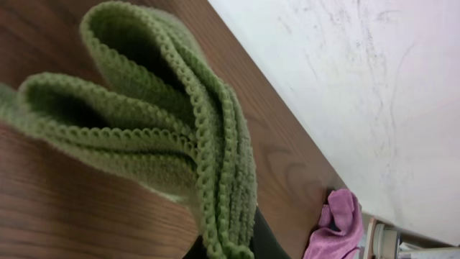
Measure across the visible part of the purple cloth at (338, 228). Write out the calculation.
True size: about 12.2 cm
Edges: (319, 222), (361, 236)
Size in the image = sqrt((361 - 319)^2 + (236 - 222)^2) = 44 px
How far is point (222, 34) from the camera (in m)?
0.30
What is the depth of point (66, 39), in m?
0.17
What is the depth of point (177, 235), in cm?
26.9
